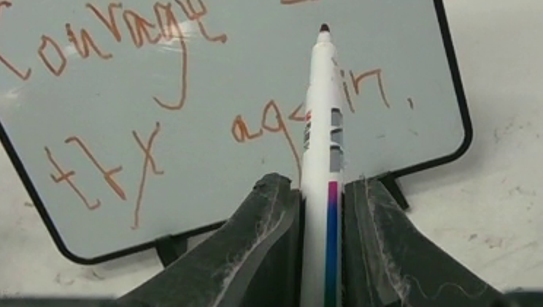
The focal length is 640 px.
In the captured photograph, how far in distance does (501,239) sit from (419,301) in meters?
0.355

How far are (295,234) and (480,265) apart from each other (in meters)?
0.316

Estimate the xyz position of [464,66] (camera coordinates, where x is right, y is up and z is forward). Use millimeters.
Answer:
(159, 71, 503)

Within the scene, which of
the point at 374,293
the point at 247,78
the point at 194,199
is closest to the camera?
the point at 374,293

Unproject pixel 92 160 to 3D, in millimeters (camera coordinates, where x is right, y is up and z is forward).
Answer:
(-117, -4, 434)

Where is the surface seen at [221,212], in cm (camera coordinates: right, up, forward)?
(-3.3, -4.0, 44.8)

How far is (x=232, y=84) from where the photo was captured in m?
0.408

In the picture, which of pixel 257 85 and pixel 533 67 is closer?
pixel 257 85

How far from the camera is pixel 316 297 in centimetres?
11.1

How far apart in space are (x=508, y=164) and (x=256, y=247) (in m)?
0.377

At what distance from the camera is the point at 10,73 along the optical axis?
41.0 centimetres

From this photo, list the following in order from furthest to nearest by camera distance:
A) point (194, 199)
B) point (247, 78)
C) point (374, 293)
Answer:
point (194, 199), point (247, 78), point (374, 293)

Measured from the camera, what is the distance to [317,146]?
0.154 metres

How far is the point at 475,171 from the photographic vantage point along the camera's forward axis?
438 millimetres

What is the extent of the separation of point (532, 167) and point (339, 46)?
6.37 inches

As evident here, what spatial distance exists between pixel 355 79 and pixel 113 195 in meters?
0.182

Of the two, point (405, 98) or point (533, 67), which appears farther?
point (533, 67)

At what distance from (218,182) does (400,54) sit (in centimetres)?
14.9

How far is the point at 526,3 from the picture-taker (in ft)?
1.730

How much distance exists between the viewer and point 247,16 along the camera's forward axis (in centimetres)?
38.8

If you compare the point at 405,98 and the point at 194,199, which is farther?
the point at 194,199

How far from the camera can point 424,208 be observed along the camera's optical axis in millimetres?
433

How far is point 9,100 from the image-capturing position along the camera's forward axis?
41.8cm
